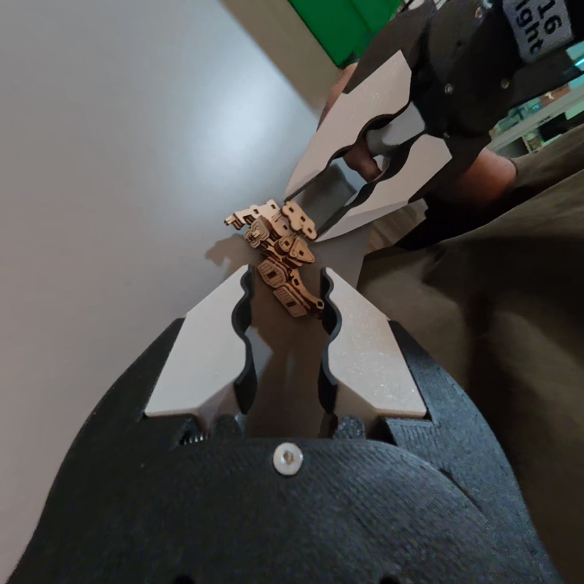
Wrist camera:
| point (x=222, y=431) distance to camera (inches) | 2 |
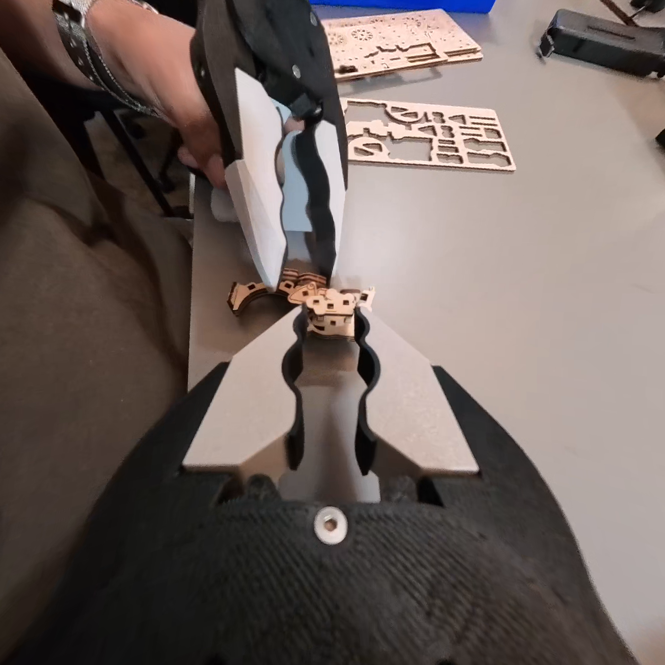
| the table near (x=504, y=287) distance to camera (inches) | 8 |
